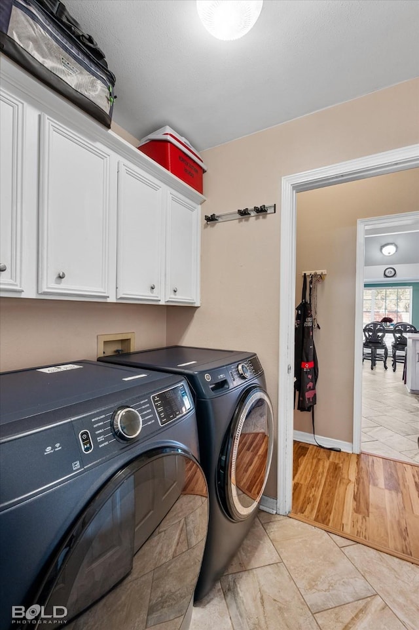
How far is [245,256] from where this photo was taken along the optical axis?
197 centimetres

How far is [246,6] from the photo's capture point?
1058 mm

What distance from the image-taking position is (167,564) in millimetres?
841

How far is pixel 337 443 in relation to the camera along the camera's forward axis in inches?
105

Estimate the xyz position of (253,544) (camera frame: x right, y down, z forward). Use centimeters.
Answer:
(24, 128, 158)

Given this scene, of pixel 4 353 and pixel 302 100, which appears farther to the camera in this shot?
pixel 302 100

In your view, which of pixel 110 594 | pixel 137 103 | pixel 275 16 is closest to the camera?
pixel 110 594

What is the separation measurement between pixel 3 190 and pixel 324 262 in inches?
101

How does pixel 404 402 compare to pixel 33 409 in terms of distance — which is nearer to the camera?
pixel 33 409

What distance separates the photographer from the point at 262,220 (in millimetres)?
1899

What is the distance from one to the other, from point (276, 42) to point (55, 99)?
103cm

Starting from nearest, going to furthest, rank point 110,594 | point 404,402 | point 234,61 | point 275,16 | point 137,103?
1. point 110,594
2. point 275,16
3. point 234,61
4. point 137,103
5. point 404,402

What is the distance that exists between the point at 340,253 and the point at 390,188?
0.73m

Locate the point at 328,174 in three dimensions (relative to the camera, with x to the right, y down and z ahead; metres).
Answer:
(0.72, -0.85, 1.71)

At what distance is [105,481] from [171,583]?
472mm

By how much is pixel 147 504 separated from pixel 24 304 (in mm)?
1064

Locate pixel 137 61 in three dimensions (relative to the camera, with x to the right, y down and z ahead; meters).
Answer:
(-0.36, -1.27, 1.42)

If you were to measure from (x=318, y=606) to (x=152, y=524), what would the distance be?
1.04m

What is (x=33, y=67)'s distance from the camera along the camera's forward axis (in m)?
1.01

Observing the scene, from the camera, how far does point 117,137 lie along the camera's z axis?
4.47 feet

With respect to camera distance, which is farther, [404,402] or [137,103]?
[404,402]

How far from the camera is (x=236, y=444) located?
4.14 feet

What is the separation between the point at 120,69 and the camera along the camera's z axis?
147 cm
